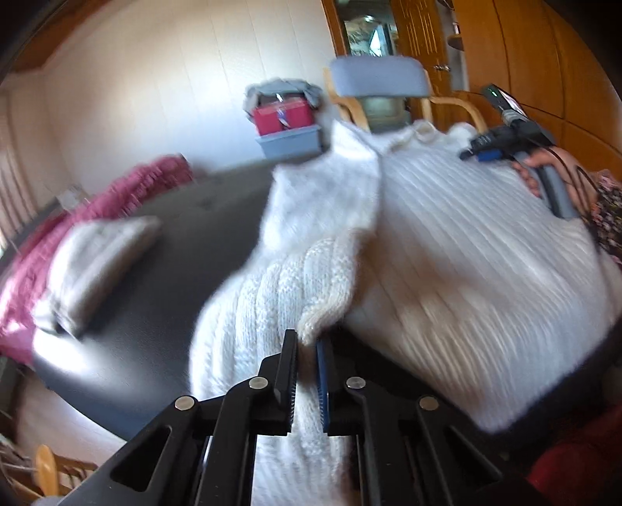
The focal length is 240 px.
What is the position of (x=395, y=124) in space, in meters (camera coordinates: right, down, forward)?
(1.291, -2.151, 2.837)

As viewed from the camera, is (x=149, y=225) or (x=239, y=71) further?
(x=239, y=71)

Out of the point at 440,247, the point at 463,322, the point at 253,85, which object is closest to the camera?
the point at 463,322

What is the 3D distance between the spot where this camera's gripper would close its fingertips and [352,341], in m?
0.03

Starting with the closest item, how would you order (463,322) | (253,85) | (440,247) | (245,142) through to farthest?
(463,322) < (440,247) < (253,85) < (245,142)

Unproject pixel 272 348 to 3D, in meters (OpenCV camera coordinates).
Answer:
(-0.018, 0.040, 0.120)

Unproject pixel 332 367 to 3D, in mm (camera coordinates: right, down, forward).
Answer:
(10, 37, 89)

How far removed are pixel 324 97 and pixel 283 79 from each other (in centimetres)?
52.9

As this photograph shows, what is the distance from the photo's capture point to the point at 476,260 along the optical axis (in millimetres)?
158

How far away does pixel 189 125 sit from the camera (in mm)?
1957

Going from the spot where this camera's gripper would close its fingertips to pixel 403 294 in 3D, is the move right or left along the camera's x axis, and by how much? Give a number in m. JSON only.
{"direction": "right", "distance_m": 0.065}

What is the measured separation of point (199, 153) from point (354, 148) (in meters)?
2.48

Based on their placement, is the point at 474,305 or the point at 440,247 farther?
the point at 440,247

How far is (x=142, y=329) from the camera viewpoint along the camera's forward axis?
0.19 meters

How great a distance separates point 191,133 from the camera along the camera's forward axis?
2023mm

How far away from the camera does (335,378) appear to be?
8.1cm

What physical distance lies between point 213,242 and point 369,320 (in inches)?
8.49

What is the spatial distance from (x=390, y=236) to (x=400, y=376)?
0.13 metres

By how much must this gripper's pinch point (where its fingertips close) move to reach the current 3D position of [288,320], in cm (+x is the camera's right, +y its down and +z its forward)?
(-0.9, -0.9, -0.4)

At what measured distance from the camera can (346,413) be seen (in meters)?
0.07

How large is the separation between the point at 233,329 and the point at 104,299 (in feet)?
0.88

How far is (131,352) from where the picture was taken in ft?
0.56

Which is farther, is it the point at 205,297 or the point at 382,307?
the point at 205,297

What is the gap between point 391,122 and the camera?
2.82 meters

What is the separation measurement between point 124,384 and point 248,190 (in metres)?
0.34

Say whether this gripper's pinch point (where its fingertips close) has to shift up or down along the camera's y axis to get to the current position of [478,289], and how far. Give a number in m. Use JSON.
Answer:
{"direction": "up", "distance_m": 0.023}

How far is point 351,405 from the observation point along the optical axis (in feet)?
0.23
